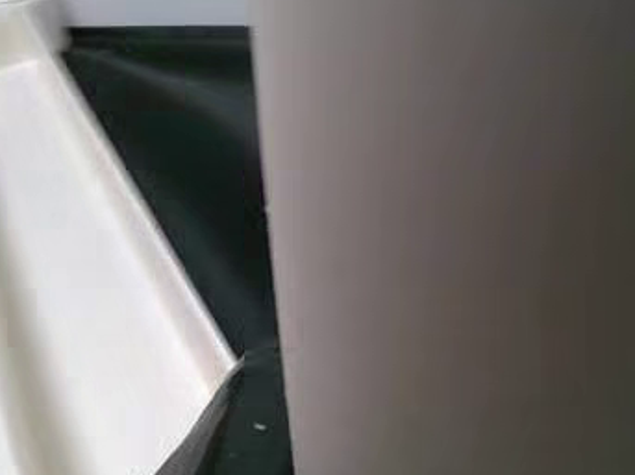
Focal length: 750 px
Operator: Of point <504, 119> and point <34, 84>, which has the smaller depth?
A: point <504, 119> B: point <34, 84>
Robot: A
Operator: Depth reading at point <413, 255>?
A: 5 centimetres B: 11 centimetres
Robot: A
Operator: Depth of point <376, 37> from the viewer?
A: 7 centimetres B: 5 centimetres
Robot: B
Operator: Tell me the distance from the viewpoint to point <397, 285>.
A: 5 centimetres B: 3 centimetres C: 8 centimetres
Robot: A
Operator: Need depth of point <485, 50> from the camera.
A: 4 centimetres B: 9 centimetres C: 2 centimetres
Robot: A
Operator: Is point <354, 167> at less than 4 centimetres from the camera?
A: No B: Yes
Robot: A
